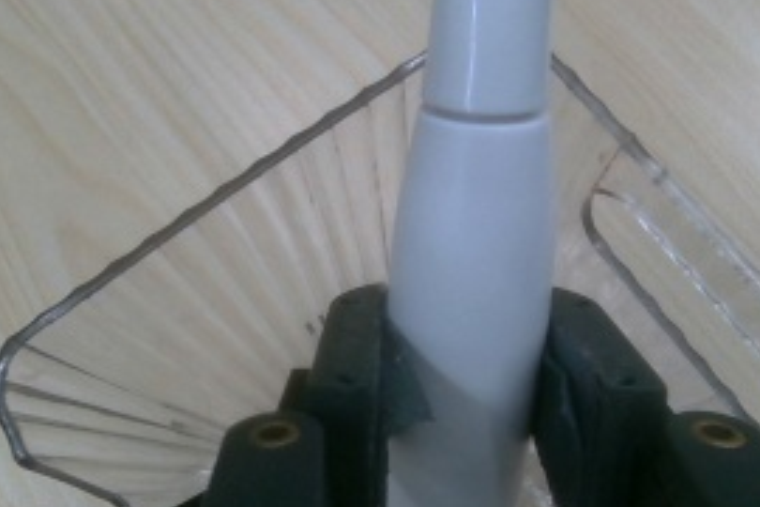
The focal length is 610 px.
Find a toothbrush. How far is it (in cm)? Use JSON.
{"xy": [471, 257], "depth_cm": 7.9}
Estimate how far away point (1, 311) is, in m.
0.195
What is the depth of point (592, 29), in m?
0.228
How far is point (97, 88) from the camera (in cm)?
22.0
